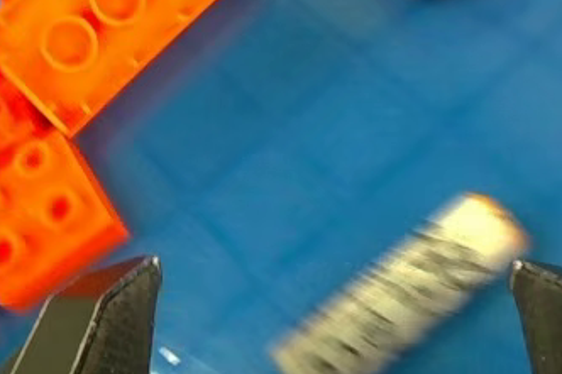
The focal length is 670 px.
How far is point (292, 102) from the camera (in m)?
0.152
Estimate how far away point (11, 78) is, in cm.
15.8
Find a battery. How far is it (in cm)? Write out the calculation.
Position in the image: (396, 305)
Edges: (373, 265), (427, 333)
Apparent size = √((427 - 373)² + (333 - 265)²) = 87 px
Physical size ≈ 1.6 cm
Depth = focal length · physical size / apparent size = 670 · 1.6 / 87 = 12.3 cm
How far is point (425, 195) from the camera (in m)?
0.134
